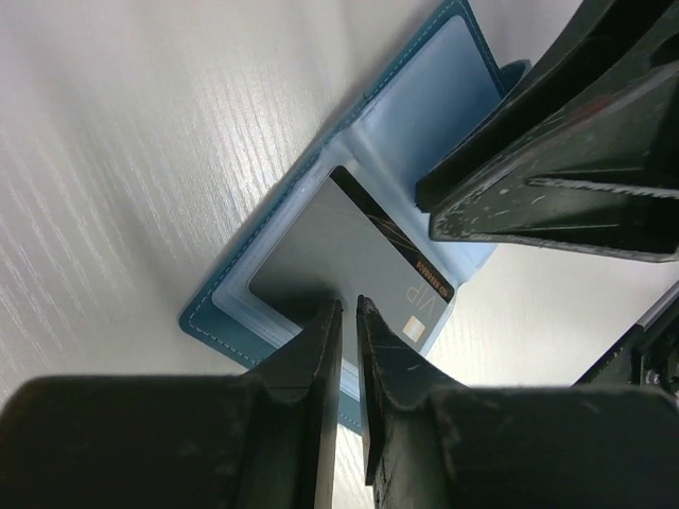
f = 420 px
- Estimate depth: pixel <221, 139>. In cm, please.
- 12.7 cm
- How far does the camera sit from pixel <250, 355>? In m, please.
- 0.145 m
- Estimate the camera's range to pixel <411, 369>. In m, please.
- 0.084 m
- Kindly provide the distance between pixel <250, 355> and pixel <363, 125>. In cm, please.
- 9.2 cm
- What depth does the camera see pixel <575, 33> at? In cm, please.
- 13.8 cm
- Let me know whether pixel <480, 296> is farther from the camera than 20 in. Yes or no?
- No
